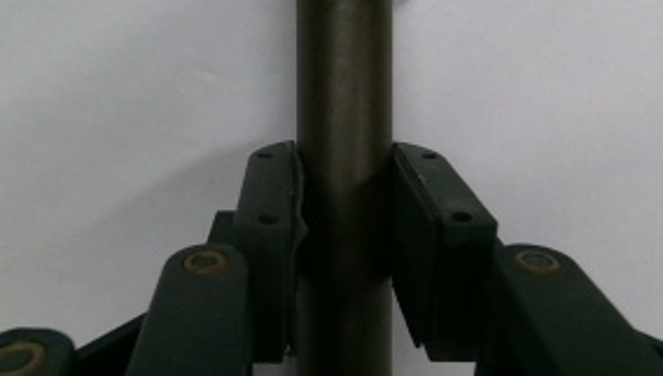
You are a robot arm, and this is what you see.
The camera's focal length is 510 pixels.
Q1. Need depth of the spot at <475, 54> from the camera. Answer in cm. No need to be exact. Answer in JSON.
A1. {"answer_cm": 11}

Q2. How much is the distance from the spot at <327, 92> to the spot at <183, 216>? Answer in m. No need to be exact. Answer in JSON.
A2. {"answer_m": 0.04}

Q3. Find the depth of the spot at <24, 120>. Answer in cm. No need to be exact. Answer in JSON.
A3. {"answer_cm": 10}

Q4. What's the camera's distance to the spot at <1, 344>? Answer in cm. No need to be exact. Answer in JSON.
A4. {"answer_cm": 6}

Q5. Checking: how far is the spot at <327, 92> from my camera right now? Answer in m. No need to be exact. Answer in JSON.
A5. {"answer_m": 0.09}

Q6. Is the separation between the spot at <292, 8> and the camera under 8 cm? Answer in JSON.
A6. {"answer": false}

